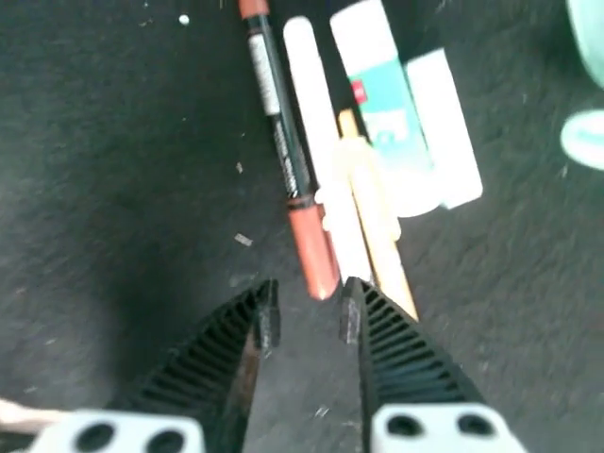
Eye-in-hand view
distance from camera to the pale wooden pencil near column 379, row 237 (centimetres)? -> 18.3 cm
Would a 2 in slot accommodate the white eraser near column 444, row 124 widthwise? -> yes
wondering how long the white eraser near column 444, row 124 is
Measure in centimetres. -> 6.4 cm
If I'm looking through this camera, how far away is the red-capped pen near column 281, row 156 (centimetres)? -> 17.4 cm
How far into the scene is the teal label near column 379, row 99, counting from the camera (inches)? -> 6.7 in
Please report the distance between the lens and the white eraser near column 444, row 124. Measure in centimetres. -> 17.7 cm
